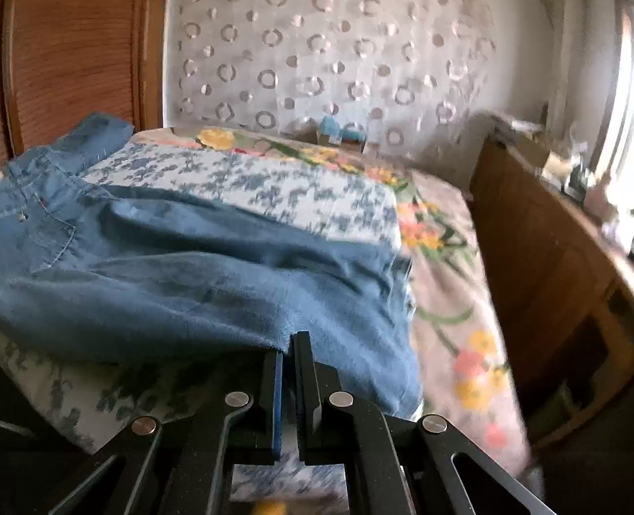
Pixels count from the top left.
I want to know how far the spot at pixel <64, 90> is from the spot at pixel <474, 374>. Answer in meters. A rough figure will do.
Somewhere around 1.55 meters.
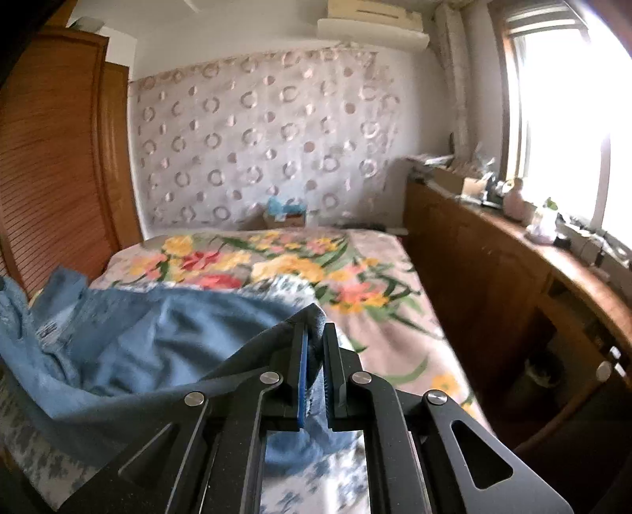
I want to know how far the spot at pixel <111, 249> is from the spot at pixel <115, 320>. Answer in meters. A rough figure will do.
Somewhere around 1.22 meters.
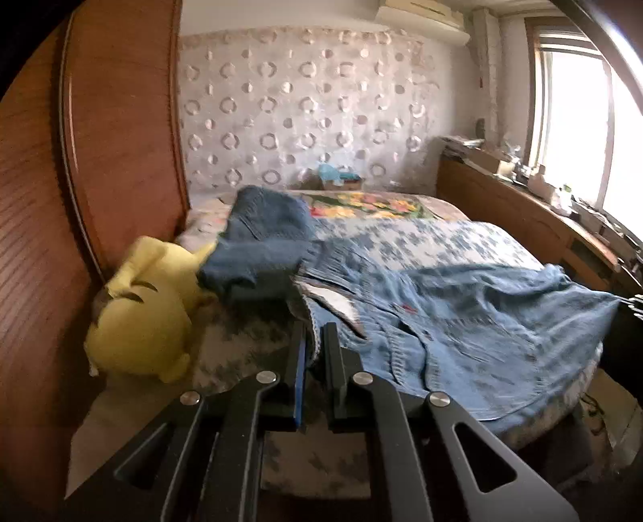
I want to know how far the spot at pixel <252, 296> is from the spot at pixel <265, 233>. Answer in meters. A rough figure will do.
Somewhere around 0.12 meters.
